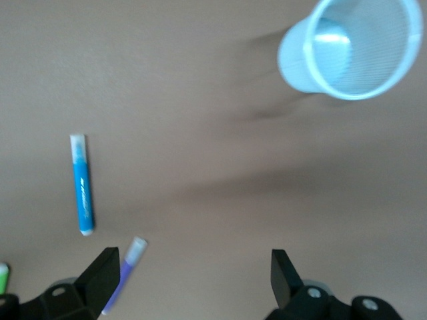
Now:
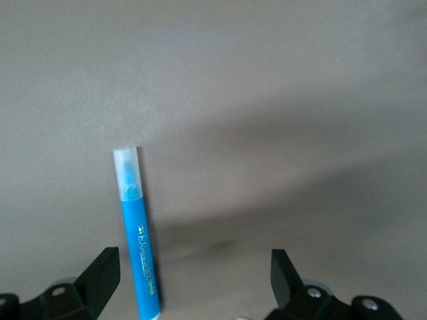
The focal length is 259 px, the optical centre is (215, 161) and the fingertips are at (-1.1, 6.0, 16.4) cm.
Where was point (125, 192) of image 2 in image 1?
[75, 159]
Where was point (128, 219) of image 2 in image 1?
[76, 174]
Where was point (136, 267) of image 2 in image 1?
[79, 200]
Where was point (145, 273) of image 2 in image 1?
[85, 204]
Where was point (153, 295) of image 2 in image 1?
[88, 217]
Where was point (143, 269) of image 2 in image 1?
[83, 202]
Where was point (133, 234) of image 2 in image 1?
[79, 183]
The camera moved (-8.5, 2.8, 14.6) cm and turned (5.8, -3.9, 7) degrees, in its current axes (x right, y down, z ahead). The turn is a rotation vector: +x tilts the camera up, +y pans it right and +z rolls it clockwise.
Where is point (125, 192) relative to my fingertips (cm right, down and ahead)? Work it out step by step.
In image 1: (75, 159)
Lens distortion: small
Corrected for the turn = (75, 159) rotated by (-5.8, 3.9, -7) degrees = (98, 200)
Parallax in x = 98 - 125 = -27 px
Pixels from centre = 98 - 215 = -117 px
Depth = (focal length * move right - pixels from centre * move ahead) / parallax = (259 * (-8.5) - (-117) * 14.6) / (-27) = (-2201.5 - (-1708.2)) / (-27) = -493.3 / (-27) = 18.3 cm
Right of the camera = (x - centre x) * depth / focal length = (125 - 215) * 18.3 / 259 = -6.4 cm
Down from the camera = (y - centre y) * depth / focal length = (192 - 161) * 18.3 / 259 = 2.2 cm
From the fingertips = (right, down, depth) - fingertips = (-6.4, 2.2, 18.3) - (-1.1, 6.0, 16.4) = (-5.3, -3.8, 1.9) cm
Between the fingers? no
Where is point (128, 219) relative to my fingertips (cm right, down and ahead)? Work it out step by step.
In image 1: (76, 174)
Lens distortion: small
Corrected for the turn = (76, 174) rotated by (-5.8, 3.9, -7) degrees = (100, 215)
Parallax in x = 100 - 128 = -28 px
Pixels from centre = 100 - 215 = -115 px
Depth = (focal length * move right - pixels from centre * move ahead) / parallax = (259 * (-8.5) - (-115) * 14.6) / (-28) = (-2201.5 - (-1679)) / (-28) = -522.5 / (-28) = 18.7 cm
Right of the camera = (x - centre x) * depth / focal length = (128 - 215) * 18.7 / 259 = -6.3 cm
Down from the camera = (y - centre y) * depth / focal length = (219 - 161) * 18.7 / 259 = 4.2 cm
From the fingertips = (right, down, depth) - fingertips = (-6.3, 4.2, 18.7) - (-1.1, 6.0, 16.4) = (-5.2, -1.8, 2.3) cm
Between the fingers? no
